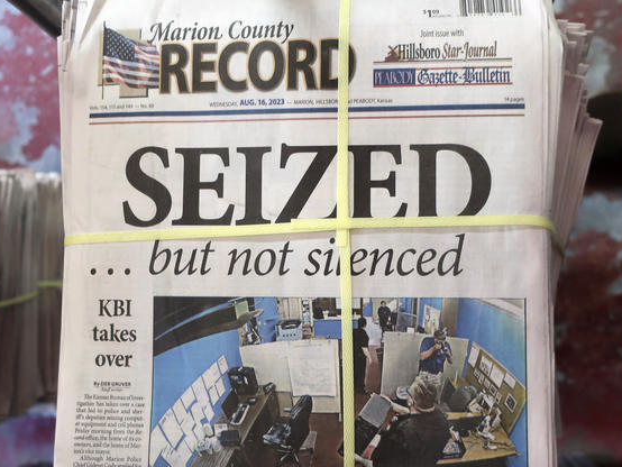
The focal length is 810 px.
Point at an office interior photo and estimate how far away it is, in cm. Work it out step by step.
Position in the image: (291, 391)
Endpoints: (153, 401), (523, 384)
Size in the image = sqrt((523 - 153)^2 + (401 - 384)^2) = 370 px
Physical size: about 23.0 cm
Depth = focal length * physical size / size in the image = 810 * 23.0 / 370 = 50.4 cm
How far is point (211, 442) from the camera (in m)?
0.507
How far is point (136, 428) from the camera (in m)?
0.508
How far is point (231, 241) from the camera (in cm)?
51.0
